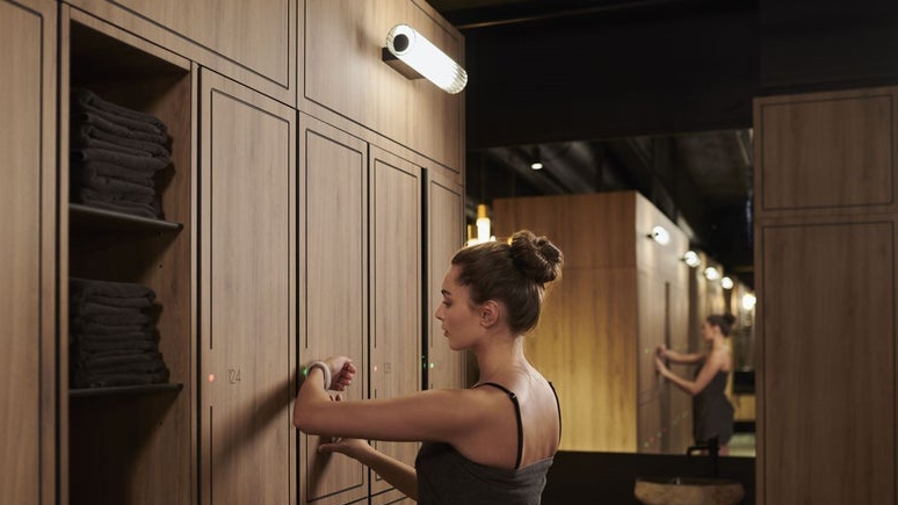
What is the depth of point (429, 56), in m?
3.42
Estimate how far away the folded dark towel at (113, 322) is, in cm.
220.5
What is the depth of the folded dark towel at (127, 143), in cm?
220.1
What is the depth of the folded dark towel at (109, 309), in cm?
212.5
